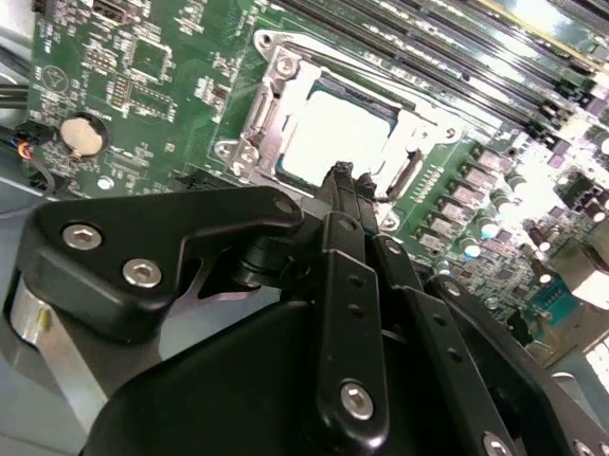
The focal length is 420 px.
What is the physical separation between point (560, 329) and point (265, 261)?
0.672ft

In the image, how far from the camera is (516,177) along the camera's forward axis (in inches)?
8.01

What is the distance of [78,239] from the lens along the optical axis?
7.1 cm

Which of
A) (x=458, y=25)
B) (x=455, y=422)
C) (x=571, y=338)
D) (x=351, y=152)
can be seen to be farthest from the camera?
(x=571, y=338)

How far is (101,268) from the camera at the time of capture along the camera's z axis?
69 mm

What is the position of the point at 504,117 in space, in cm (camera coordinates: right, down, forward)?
(9.0, -5.0, 18.7)

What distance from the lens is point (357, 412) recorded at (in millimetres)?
61

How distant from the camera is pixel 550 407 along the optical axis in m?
0.09

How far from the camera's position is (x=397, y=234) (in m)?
0.23

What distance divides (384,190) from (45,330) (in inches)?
6.46

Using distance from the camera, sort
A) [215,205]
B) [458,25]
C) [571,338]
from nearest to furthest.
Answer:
1. [215,205]
2. [458,25]
3. [571,338]

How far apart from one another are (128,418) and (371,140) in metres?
0.16

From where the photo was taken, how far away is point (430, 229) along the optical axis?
218mm

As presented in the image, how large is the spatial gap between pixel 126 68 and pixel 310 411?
0.18 meters

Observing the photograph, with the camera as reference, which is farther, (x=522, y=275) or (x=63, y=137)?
(x=522, y=275)

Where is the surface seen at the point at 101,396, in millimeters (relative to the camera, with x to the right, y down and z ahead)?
(-30, 25, 63)

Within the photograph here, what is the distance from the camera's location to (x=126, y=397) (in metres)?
0.06

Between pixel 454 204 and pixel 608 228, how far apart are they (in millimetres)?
80

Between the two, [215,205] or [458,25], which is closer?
[215,205]

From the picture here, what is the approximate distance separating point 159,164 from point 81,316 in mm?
160

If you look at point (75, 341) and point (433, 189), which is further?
point (433, 189)

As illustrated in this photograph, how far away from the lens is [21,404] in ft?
0.48

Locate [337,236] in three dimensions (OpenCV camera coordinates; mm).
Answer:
(9, 2, 110)
